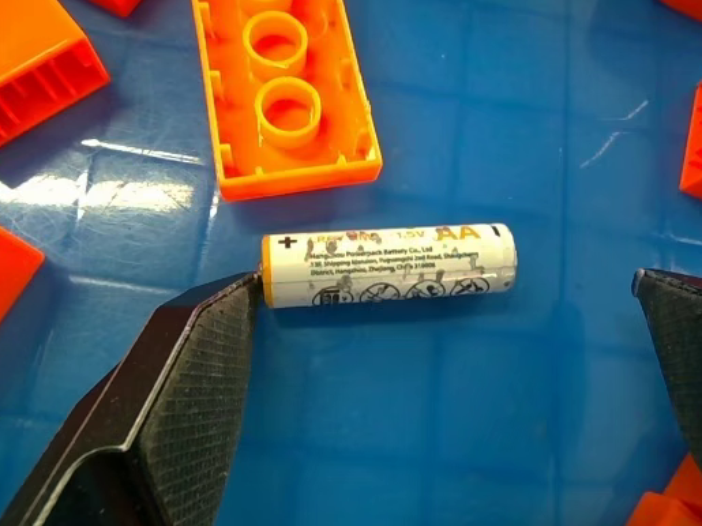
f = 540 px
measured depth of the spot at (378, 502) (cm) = 10.1
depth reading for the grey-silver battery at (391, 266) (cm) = 9.9
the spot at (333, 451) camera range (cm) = 10.2
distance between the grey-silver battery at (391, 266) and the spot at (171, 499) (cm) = 5.3
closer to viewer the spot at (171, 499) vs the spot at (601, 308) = spot at (171, 499)
